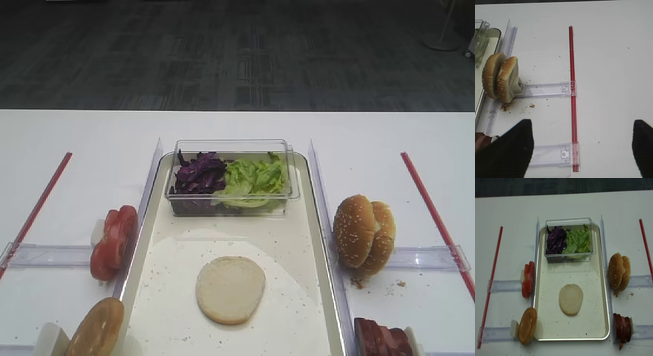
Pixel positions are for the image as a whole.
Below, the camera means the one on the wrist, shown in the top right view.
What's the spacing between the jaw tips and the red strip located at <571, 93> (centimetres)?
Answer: 28.3 cm from the fingertips.
